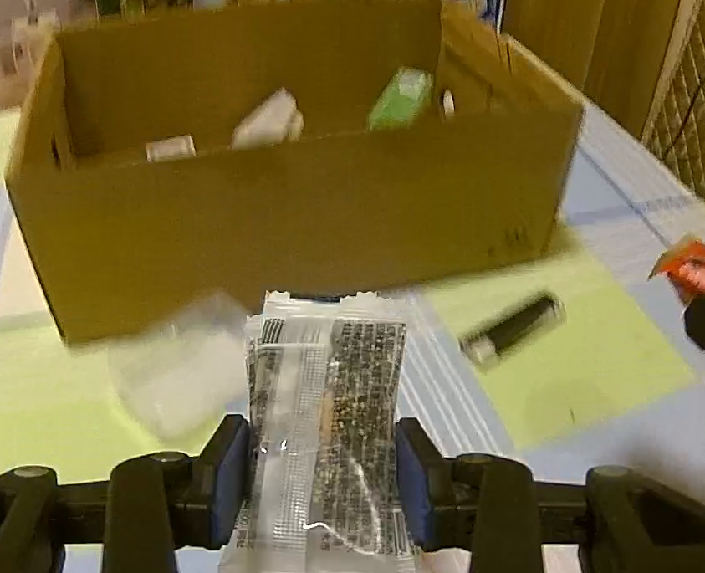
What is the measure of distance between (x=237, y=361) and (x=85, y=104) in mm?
265

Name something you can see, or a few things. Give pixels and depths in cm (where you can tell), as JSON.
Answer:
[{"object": "cardboard box", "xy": [291, 217], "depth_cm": 34.5}, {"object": "clear sachet", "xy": [329, 417]}]

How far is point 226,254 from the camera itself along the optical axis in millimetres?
350

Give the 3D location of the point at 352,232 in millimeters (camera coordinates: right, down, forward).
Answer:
(0, -32, 369)

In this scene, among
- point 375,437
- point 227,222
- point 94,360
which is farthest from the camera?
point 94,360

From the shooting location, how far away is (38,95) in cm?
34.8

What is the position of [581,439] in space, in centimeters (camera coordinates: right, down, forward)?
(13.4, 8.9, 33.9)

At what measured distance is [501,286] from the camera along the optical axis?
1.414 feet

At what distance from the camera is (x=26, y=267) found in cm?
41.6

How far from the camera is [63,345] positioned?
1.203ft

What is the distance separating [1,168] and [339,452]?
1.648 ft

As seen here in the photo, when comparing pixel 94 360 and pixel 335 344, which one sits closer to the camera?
pixel 335 344

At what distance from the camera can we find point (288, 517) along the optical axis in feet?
0.45

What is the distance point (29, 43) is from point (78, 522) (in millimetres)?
601

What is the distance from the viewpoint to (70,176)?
28.4 centimetres

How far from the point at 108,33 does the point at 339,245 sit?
25.6 centimetres

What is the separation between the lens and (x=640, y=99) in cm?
109.1
